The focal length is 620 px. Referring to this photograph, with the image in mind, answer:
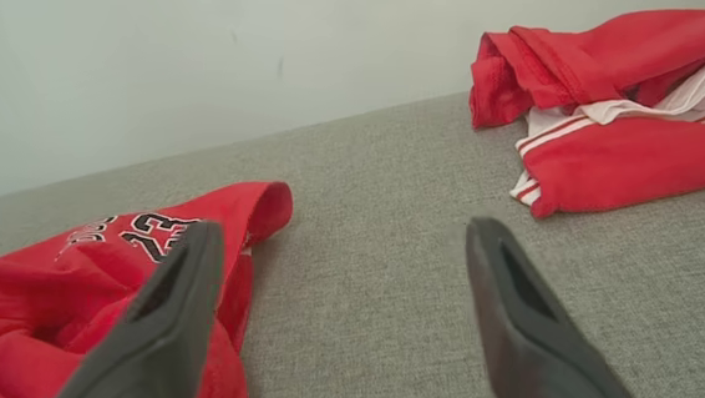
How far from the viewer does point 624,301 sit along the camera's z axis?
0.21 meters

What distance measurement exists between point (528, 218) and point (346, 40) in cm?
32.9

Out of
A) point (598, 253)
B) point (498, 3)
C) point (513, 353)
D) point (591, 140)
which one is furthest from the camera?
point (498, 3)

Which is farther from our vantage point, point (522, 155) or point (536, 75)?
point (536, 75)

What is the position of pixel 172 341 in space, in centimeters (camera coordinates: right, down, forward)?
(-2.5, 2.0, 8.4)

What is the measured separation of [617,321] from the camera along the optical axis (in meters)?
0.20

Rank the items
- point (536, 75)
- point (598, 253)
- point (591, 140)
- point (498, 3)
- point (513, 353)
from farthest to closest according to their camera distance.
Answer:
point (498, 3)
point (536, 75)
point (591, 140)
point (598, 253)
point (513, 353)

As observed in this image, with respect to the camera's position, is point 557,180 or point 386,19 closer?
point 557,180

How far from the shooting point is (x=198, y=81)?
0.56 meters

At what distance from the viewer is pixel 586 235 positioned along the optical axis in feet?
0.80

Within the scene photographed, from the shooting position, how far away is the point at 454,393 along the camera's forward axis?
0.20 m

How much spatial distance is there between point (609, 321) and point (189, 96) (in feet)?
1.50

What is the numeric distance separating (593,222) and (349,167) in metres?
0.14

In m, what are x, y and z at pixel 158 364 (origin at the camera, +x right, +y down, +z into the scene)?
(-0.026, 0.022, 0.082)

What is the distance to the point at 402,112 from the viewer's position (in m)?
0.40

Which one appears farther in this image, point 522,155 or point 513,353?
point 522,155

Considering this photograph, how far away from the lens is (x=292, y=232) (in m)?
0.29

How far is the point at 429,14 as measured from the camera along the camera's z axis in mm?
528

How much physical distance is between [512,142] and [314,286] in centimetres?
13.8

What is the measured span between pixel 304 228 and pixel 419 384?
0.12 meters

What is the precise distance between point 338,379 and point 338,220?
0.10 meters

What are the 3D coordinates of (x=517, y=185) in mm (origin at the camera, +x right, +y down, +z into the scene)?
(76, -7, 278)

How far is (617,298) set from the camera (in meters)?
0.21
